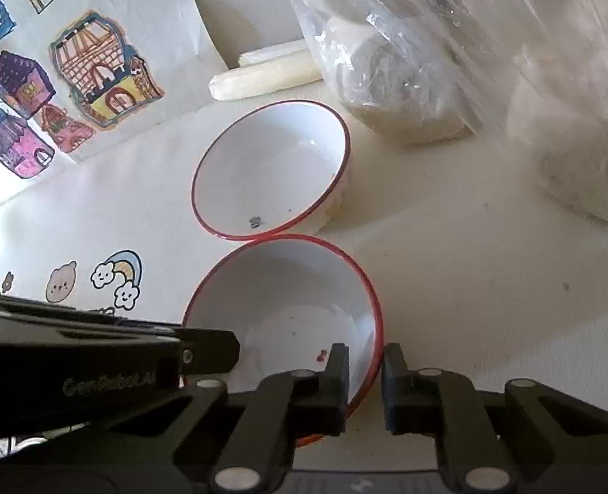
farther-by the surface at x=405, y=302 vs the surface at x=530, y=63:
0.053 m
farther-by the surface at x=177, y=83 vs the surface at x=435, y=248:
0.114 m
farther-by the surface at x=215, y=108 vs the surface at x=602, y=385:
0.181 m
depth reading for the surface at x=113, y=76:
0.301 m
straight-line distance the surface at x=215, y=108 to the surface at x=177, y=83:
0.039 m
